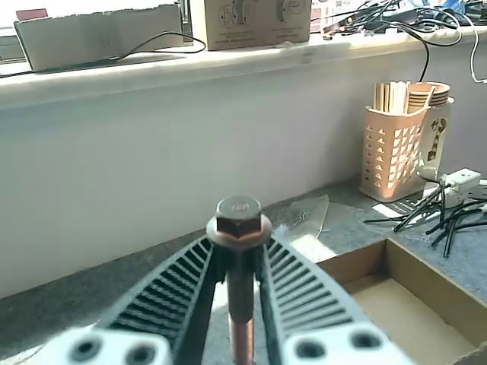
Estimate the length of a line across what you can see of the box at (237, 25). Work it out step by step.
Actual size: about 19.0 cm
Edge pixels: (192, 25), (309, 25)
Size in the image = 309 - 192 = 117 px
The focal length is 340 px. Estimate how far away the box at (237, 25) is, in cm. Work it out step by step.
Depth = focal length * actual size / size in the image = 340 * 19.0 / 117 = 55.2 cm
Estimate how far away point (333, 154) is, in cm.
65.8
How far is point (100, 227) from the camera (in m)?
0.48
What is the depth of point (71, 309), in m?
0.42
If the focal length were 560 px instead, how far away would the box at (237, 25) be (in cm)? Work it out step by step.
Depth = focal length * actual size / size in the image = 560 * 19.0 / 117 = 90.9 cm
